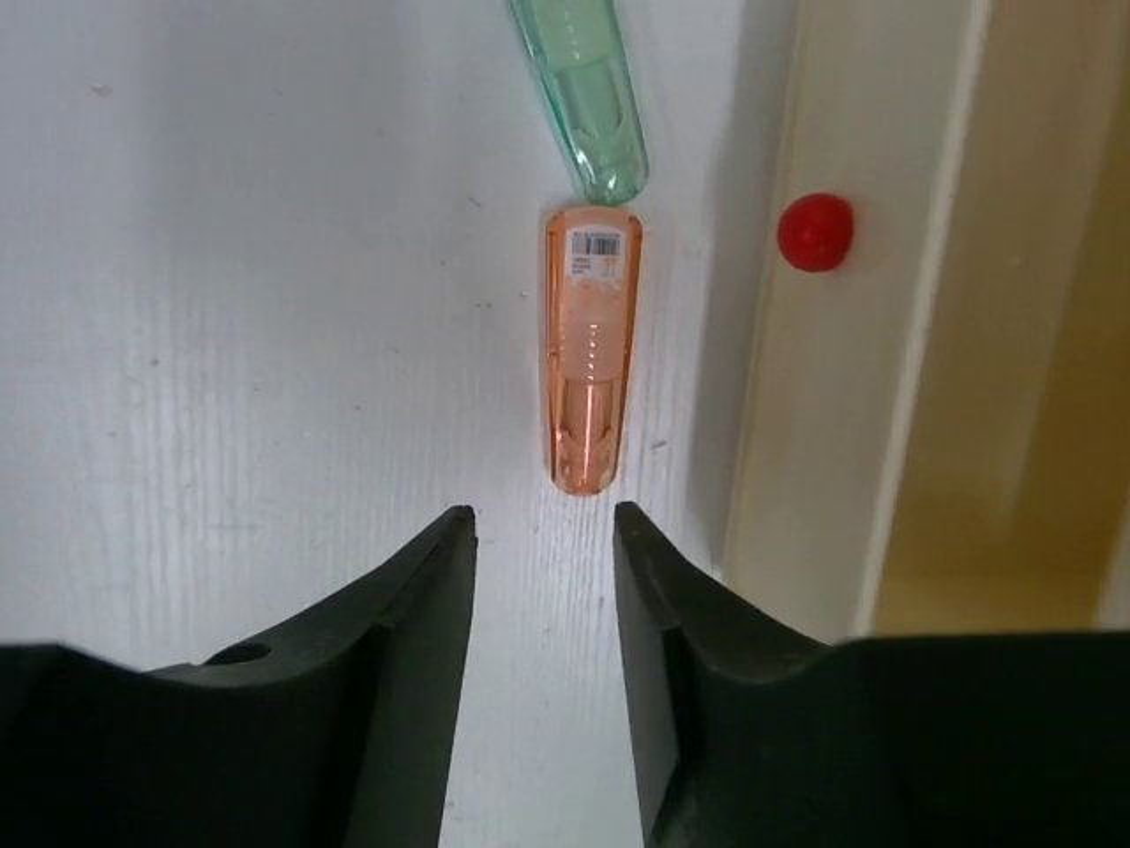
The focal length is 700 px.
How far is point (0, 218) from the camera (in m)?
0.179
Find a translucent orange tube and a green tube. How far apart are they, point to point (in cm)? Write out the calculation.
Translucent orange tube: pixel (587, 354), depth ~ 19.4 cm
Green tube: pixel (580, 90), depth ~ 18.8 cm
Difference in the image plane ~ 7.1 cm
Depth difference = 19.4 - 18.8 = 0.6 cm
Total distance = sqrt(difference in the image plane**2 + depth difference**2) = sqrt(7.1**2 + 0.6**2) = 7.1 cm
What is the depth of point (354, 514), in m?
0.211
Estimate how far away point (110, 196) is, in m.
0.181
